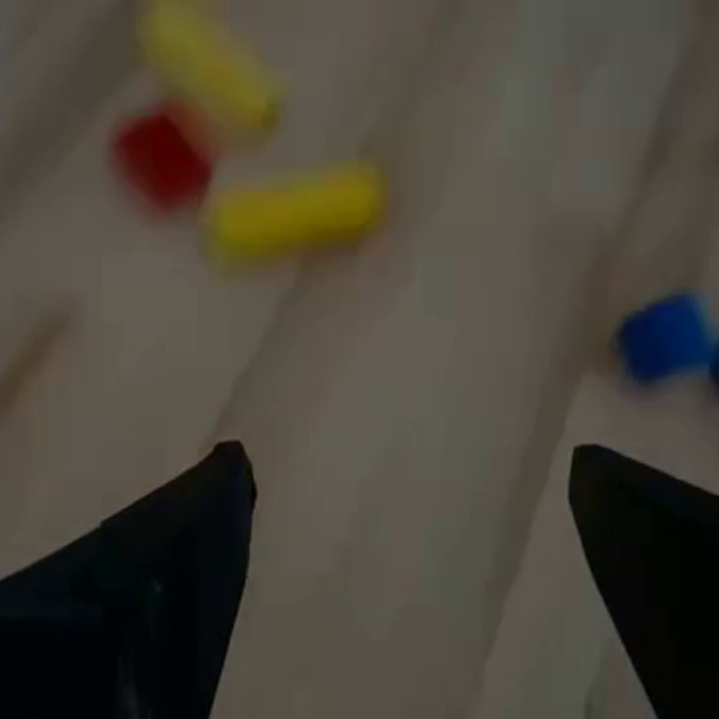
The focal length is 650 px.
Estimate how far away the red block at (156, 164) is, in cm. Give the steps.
Real size ≈ 3.1 cm
Edge pixels: (132, 185), (188, 137)
Size in pixels = sqrt((188 - 132)^2 + (185 - 137)^2) = 74 px
Depth = focal length * real size / size in pixels = 650 * 3.1 / 74 = 27.2 cm
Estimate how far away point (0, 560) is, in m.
0.23
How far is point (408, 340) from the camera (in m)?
0.29
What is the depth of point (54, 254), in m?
0.27
